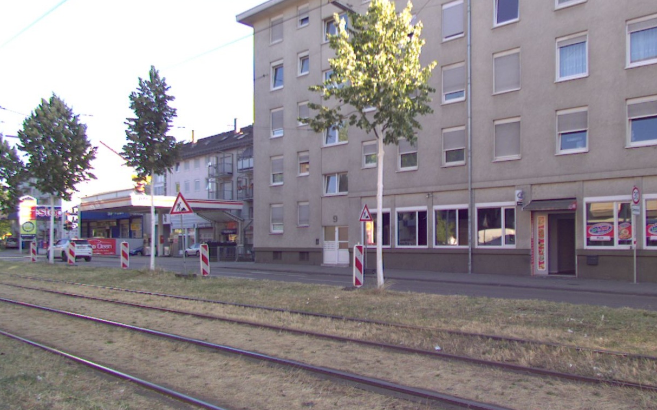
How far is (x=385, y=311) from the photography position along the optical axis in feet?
33.5

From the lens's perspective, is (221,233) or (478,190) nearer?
(478,190)

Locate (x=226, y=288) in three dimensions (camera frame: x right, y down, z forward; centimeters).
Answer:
(-293, 235, 1576)

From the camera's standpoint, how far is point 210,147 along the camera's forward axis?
67708mm

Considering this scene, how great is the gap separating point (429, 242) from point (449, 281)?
4.35m

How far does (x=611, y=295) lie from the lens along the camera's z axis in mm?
14841

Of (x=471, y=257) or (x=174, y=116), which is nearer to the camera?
(x=174, y=116)

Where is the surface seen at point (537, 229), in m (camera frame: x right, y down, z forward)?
(8.15, 0.92, 20.51)

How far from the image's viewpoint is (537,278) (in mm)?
19852

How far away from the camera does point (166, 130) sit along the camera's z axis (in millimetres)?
19842

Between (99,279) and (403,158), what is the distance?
1503 centimetres

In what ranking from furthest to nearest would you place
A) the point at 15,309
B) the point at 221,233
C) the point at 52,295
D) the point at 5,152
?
the point at 221,233, the point at 5,152, the point at 52,295, the point at 15,309

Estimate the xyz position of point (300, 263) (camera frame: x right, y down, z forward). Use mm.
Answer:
(-1487, 3149, 29724)

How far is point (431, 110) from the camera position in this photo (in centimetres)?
1193

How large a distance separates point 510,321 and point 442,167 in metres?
15.3

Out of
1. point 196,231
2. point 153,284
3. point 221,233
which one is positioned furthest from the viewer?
point 196,231

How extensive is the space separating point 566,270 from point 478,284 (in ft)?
21.7

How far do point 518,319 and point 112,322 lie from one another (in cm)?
680

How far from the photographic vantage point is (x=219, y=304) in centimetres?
1207

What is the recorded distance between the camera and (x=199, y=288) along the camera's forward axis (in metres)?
16.1

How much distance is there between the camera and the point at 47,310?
11.3 metres

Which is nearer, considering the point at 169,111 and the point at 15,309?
the point at 15,309

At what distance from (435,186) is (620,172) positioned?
7.73 meters
